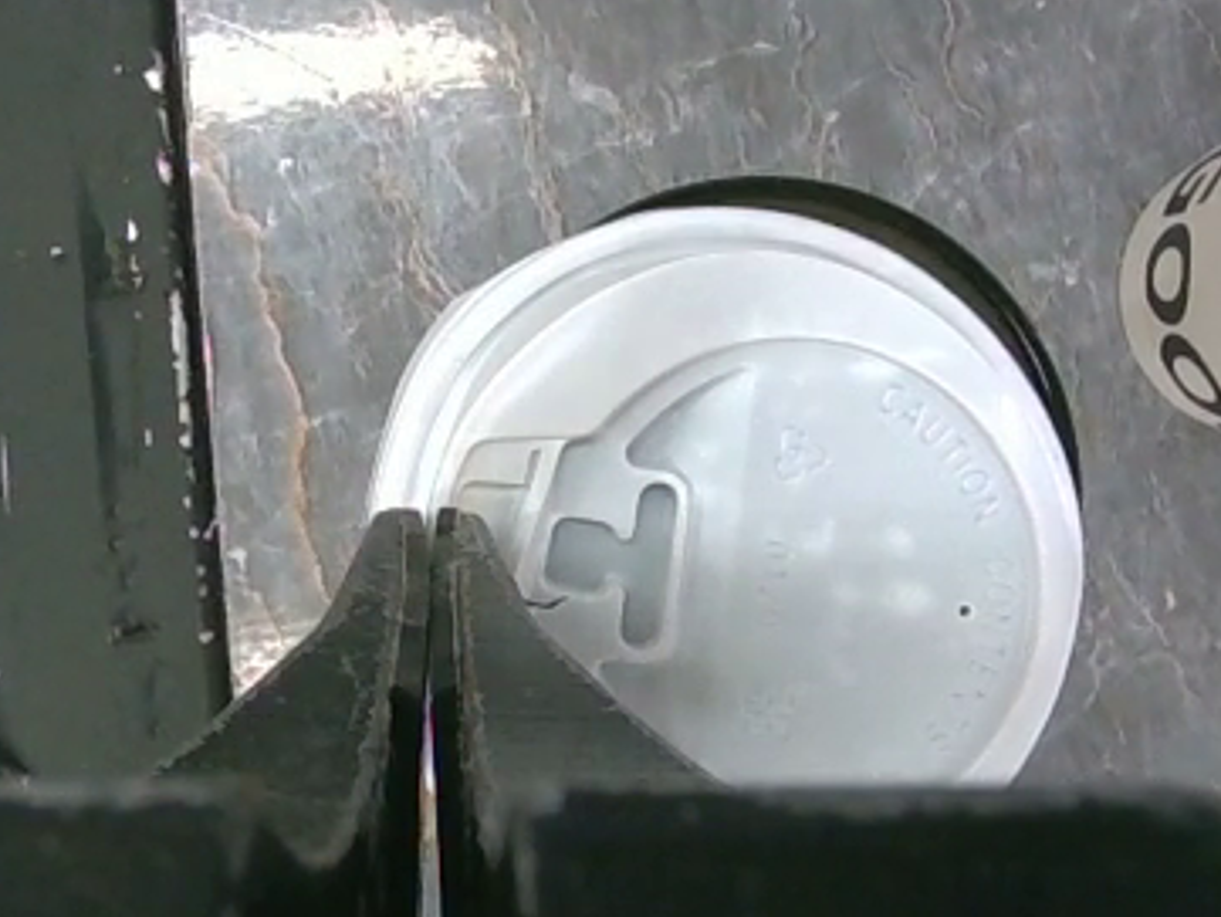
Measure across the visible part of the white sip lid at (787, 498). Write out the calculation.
Actual span ≈ 8.5 cm
Edges: (504, 275), (1051, 706)
Apparent span = sqrt((1051 - 504)^2 + (706 - 275)^2) = 696 px
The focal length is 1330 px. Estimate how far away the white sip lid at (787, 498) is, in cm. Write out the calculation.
Distance = focal length * actual span / apparent span = 1330 * 8.5 / 696 = 16.2 cm
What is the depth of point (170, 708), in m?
0.272
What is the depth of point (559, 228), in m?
0.274
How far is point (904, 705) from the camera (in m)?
0.158
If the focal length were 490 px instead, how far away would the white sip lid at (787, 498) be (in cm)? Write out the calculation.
Distance = focal length * actual span / apparent span = 490 * 8.5 / 696 = 6.0 cm
